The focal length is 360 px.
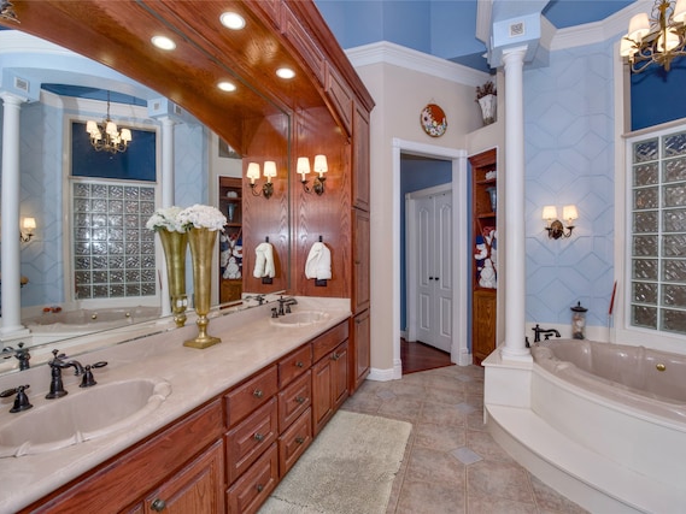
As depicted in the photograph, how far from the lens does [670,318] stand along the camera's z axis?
309 centimetres

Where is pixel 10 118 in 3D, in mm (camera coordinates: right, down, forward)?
(-1220, -508, 1294)

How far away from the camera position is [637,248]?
3293mm

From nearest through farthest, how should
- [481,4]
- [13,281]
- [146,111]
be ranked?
[13,281], [146,111], [481,4]

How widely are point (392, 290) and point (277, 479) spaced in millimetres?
2153

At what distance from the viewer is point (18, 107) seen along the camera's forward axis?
4.36 ft

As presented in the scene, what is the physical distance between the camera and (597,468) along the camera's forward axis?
2.02 meters

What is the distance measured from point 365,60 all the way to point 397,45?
1.14 feet

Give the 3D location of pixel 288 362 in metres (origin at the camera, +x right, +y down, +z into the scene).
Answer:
(-0.31, 0.61, 2.06)

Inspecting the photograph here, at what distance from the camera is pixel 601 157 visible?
3409 mm

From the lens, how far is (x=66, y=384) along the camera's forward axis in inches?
54.6

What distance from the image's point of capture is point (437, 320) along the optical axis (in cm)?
478

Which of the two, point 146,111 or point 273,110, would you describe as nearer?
point 146,111

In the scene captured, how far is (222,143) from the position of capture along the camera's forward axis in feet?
8.37

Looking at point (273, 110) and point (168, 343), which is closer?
point (168, 343)

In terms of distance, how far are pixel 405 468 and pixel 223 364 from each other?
1.41m

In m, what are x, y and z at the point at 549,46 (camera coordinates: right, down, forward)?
(2.03, -2.08, 3.54)

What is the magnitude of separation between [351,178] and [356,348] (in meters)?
1.55

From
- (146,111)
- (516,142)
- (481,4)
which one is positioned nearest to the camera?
(146,111)

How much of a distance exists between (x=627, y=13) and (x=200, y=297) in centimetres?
427

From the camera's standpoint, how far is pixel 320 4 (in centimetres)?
354

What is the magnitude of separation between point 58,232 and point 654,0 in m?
4.55
